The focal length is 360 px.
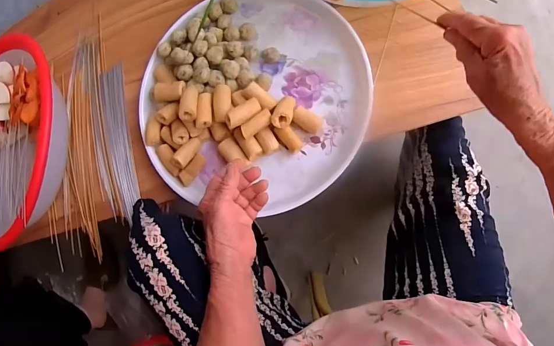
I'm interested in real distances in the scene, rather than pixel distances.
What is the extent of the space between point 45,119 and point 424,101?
57.8cm

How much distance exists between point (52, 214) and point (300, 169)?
0.470 meters

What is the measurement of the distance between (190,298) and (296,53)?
378mm

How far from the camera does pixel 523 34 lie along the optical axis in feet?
0.713

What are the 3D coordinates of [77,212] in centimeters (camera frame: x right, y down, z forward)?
(-35.4, 7.3, 55.7)

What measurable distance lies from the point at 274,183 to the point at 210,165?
0.322 ft

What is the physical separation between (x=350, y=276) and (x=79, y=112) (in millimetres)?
655

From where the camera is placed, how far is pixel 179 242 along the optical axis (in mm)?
409

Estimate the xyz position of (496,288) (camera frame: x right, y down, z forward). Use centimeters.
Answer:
(28.5, 16.5, 40.1)

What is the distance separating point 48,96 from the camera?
17.76 inches

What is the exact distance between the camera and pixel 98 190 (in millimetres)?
559

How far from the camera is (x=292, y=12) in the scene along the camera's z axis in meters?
0.539

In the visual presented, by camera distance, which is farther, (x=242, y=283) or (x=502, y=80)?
(x=242, y=283)

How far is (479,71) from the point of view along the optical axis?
9.76 inches

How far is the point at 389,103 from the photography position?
520 millimetres

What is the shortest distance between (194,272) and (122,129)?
287mm

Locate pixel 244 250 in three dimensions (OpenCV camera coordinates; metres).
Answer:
(-0.040, 0.090, 0.416)

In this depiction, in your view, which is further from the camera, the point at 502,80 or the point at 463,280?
the point at 463,280

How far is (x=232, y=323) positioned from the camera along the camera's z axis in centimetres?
36.9

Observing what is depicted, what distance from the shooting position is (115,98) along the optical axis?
22.24 inches
